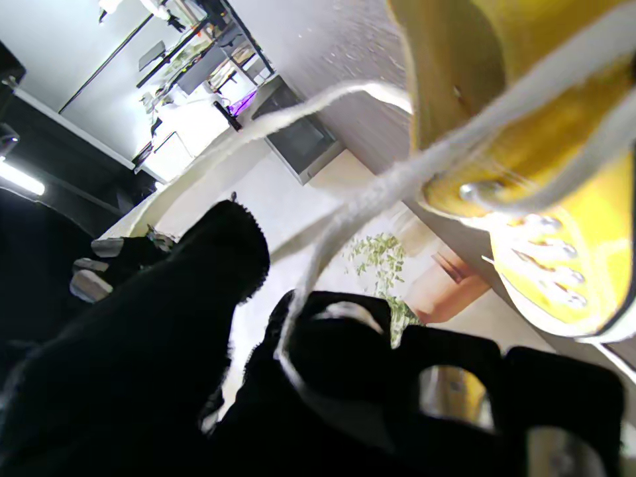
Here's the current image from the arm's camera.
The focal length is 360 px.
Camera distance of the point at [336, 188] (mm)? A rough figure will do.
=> 697 millimeters
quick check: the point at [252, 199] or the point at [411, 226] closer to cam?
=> The point at [411, 226]
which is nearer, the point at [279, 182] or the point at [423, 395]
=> The point at [423, 395]
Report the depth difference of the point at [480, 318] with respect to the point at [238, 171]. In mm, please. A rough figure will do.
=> -384 millimeters
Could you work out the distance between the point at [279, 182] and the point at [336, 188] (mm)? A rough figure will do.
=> 140 millimeters
